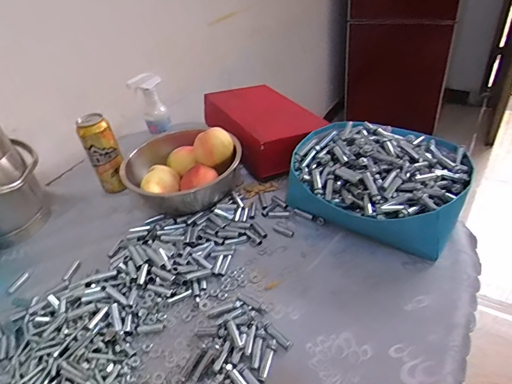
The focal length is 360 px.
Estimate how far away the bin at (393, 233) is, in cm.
66.1
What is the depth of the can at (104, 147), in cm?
76.7
